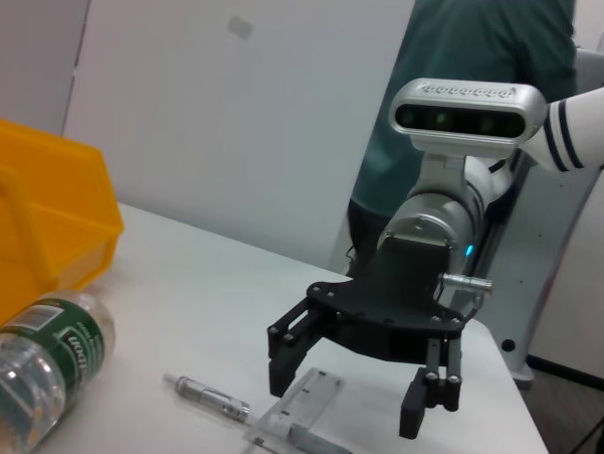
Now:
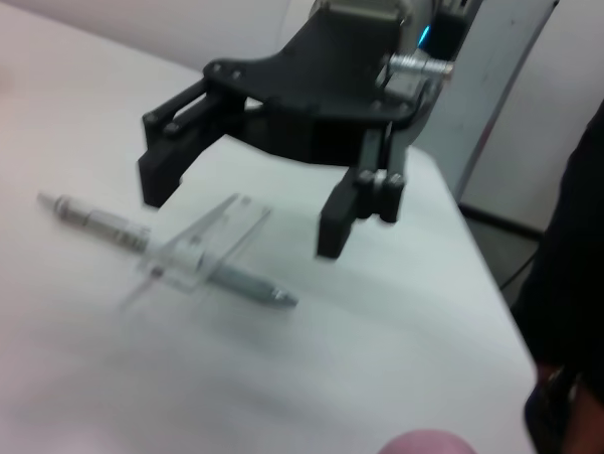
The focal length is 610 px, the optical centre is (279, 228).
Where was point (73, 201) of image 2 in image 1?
[190, 382]
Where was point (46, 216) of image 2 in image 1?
[169, 392]
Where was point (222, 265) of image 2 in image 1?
[307, 432]
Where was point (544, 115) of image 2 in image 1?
out of view
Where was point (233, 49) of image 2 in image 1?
[304, 232]
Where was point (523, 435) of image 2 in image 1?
out of view
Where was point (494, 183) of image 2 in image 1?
[562, 336]
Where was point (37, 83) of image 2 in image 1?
[151, 274]
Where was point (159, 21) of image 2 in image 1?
[242, 212]
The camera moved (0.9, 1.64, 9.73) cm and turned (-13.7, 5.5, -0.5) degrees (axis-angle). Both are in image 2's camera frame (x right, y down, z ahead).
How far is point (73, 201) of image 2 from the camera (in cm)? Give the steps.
In image 1: (190, 382)
Lens distortion: small
Without the rotation = (190, 382) rotated by (13.7, -5.5, 0.5) degrees = (132, 233)
Shift in x = 132 - 73 = 59 px
Pixels from centre = 132 - 279 = -147 px
Depth = (focal length * move right - pixels from centre * move ahead) / shift = (610 * 0.9 - (-147) * 9.73) / 59 = (549 - (-1430.31)) / 59 = 1979.31 / 59 = 33.5 cm
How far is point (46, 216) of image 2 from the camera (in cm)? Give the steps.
In image 1: (169, 392)
Lens distortion: small
Without the rotation = (169, 392) rotated by (13.7, -5.5, 0.5) degrees = (111, 243)
Shift in x = 111 - 46 = 65 px
Pixels from centre = 111 - 279 = -168 px
Depth = (focal length * move right - pixels from centre * move ahead) / shift = (610 * 0.9 - (-168) * 9.73) / 65 = (549 - (-1634.64)) / 65 = 2183.64 / 65 = 33.6 cm
